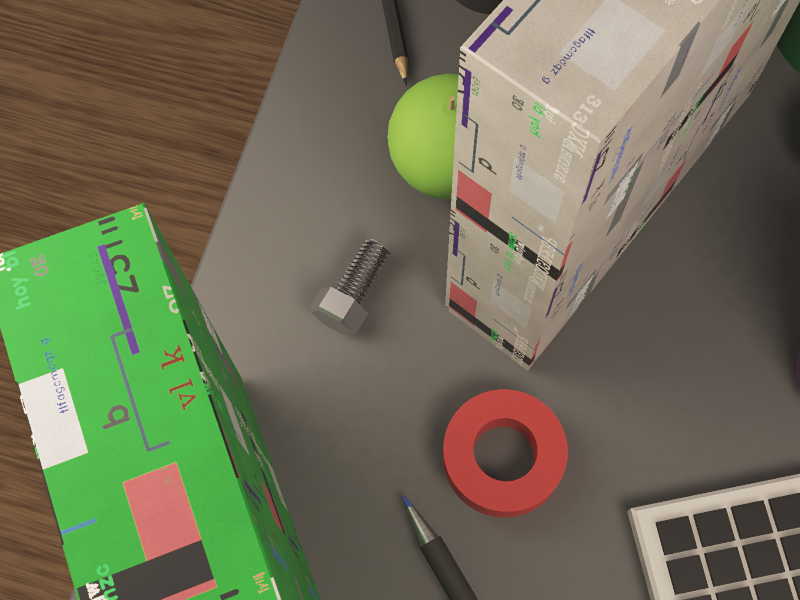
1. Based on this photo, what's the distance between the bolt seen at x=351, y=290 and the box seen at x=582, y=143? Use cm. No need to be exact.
The bolt seen at x=351, y=290 and the box seen at x=582, y=143 sit about 25 cm from each other.
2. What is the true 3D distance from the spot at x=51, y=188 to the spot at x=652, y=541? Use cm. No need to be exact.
The spot at x=652, y=541 lies at a distance from the spot at x=51, y=188 of about 106 cm.
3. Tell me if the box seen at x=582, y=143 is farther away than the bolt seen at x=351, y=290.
nope
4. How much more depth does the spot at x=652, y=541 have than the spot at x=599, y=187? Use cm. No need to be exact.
The front-to-back separation from the spot at x=599, y=187 back to the spot at x=652, y=541 is 14 cm.
